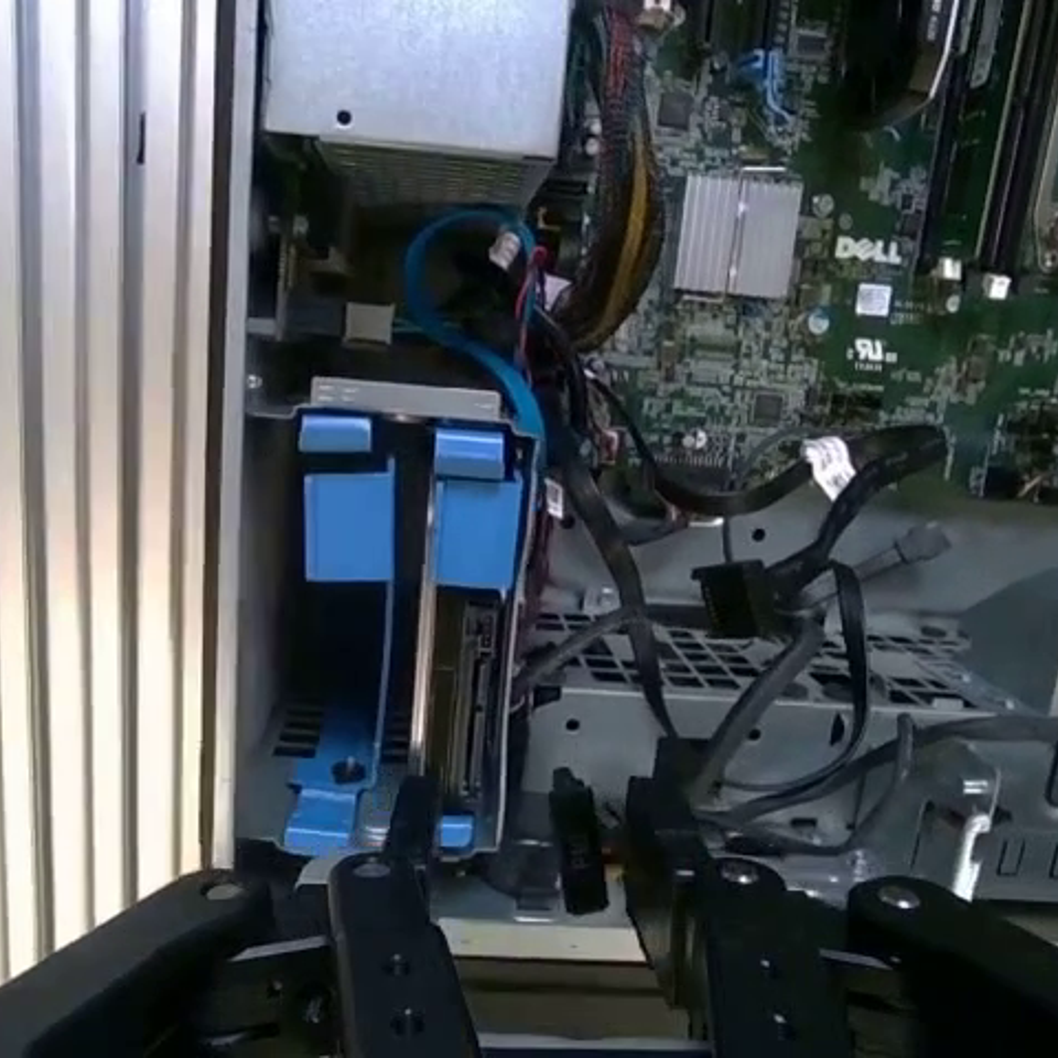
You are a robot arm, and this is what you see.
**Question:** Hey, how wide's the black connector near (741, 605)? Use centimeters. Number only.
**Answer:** 1.3

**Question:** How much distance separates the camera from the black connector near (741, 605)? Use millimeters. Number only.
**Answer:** 161

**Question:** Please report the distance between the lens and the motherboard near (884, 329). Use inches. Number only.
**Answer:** 13.3

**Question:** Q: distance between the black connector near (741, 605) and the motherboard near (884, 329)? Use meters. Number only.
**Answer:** 0.229

